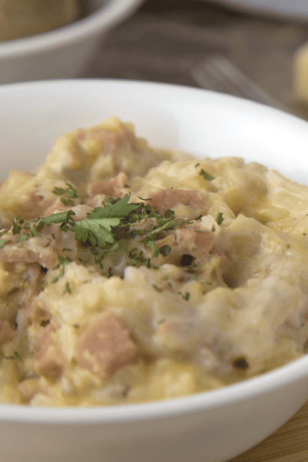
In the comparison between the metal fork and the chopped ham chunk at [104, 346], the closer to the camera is the chopped ham chunk.
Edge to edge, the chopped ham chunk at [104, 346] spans 1.8 cm.
